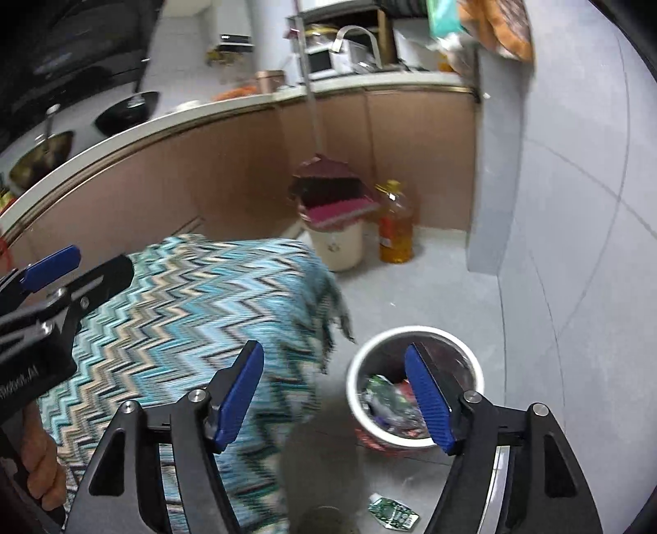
> Compute the depth of the surface at <292, 99> in camera coordinates. Answer in mm. Reply in plain English.
The surface at <292, 99> sits about 971mm away.
> Which object, the surface at <389, 414> or the surface at <125, 185>, has more distance to the camera? Reply in plain English.
It would be the surface at <125, 185>.
> Assess if the surface at <118, 323> is at a larger distance from the camera than the surface at <449, 126>. Return a boolean.
False
